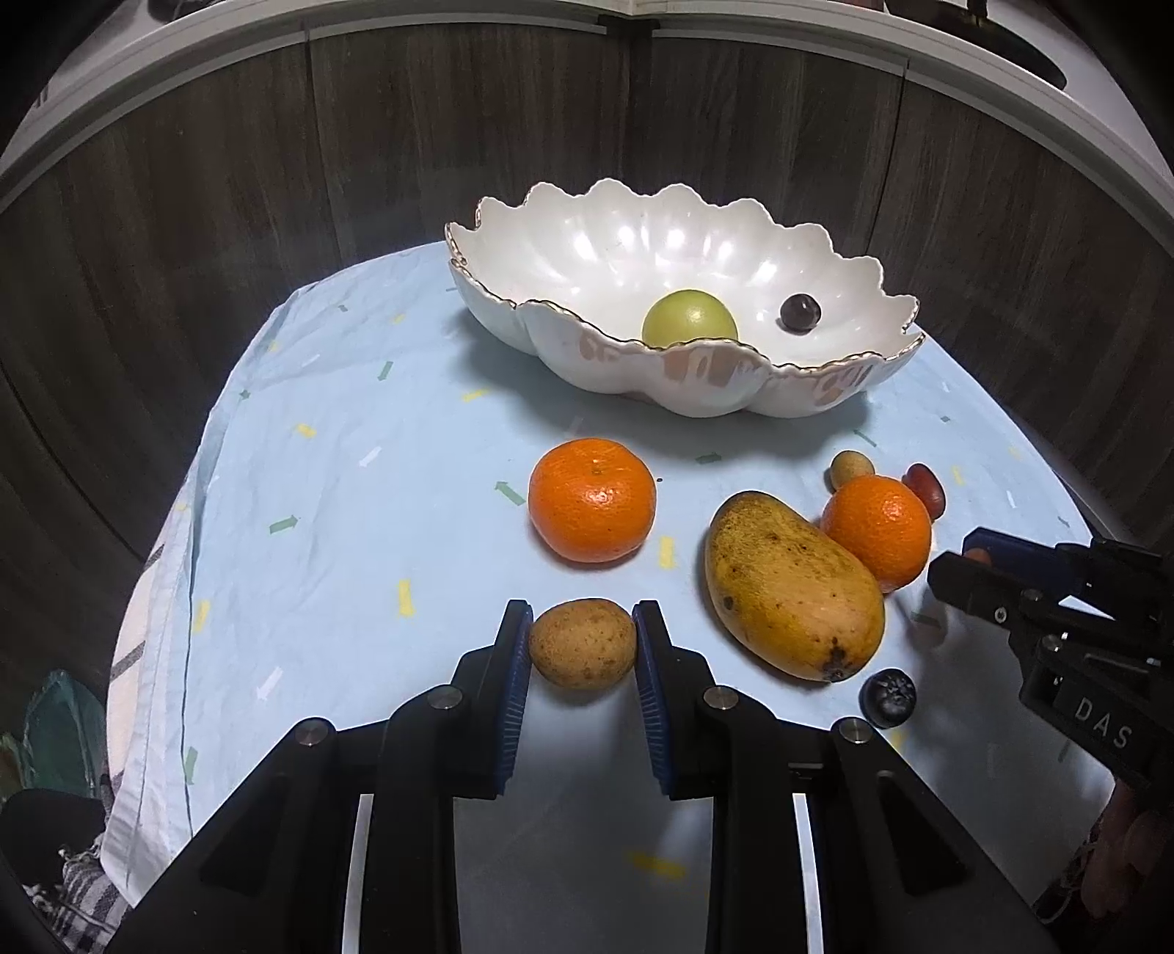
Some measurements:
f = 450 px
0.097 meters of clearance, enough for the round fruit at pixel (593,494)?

yes

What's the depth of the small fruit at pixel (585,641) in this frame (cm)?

10.1 centimeters

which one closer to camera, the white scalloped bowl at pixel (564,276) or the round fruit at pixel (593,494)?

the round fruit

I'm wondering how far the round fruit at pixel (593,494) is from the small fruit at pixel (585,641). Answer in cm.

5.5 centimeters

